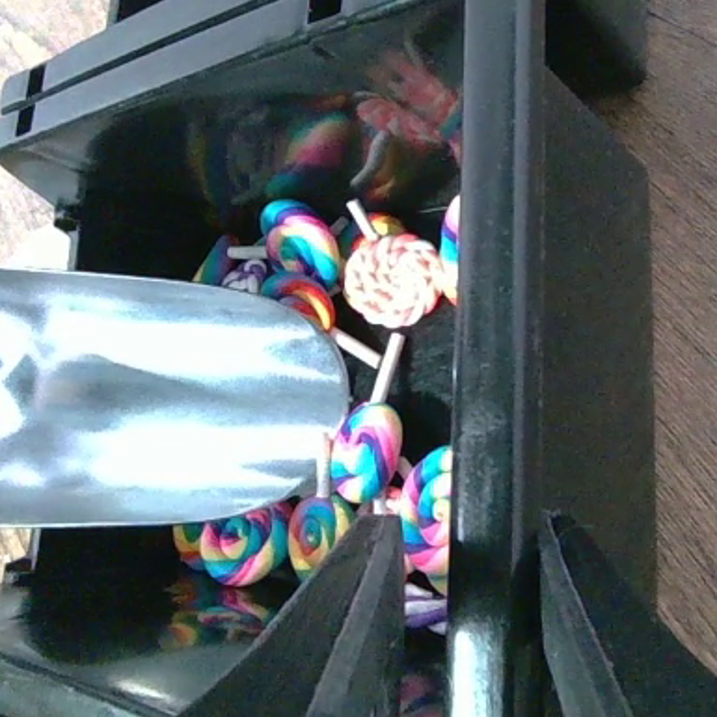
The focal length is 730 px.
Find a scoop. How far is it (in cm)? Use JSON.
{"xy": [32, 397], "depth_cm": 16.1}
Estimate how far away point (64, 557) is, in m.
0.186
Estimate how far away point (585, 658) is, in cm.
6.1
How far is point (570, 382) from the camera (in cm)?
10.6
